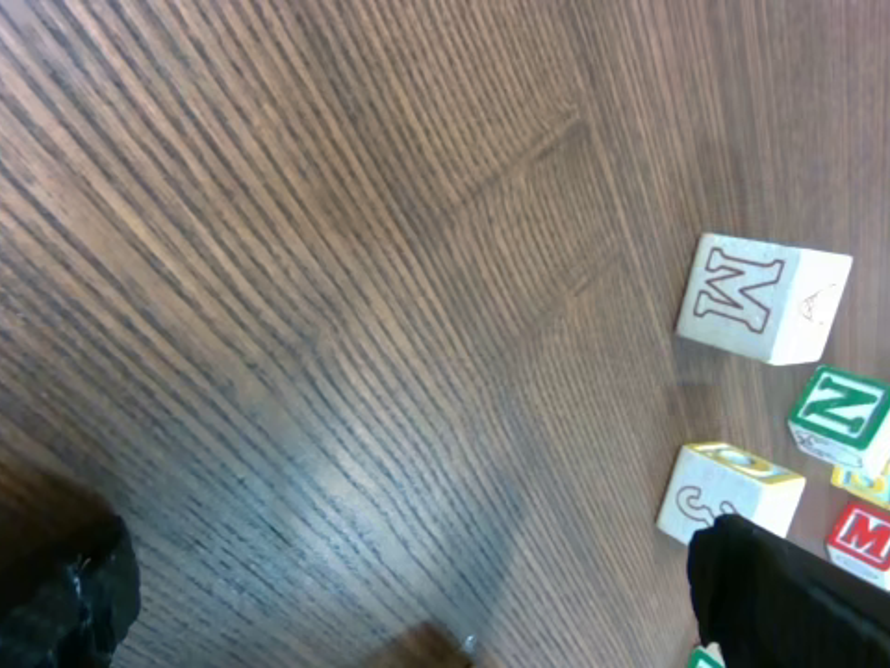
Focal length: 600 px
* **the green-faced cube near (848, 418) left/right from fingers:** Right: 167 millimetres
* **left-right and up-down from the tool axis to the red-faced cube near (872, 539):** Right: 244 millimetres, then down: 168 millimetres
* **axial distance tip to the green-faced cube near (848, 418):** 124 millimetres
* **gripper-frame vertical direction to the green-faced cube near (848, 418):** Down
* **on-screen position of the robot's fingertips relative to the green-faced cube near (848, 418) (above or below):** Below
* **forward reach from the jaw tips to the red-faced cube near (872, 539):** 170 millimetres
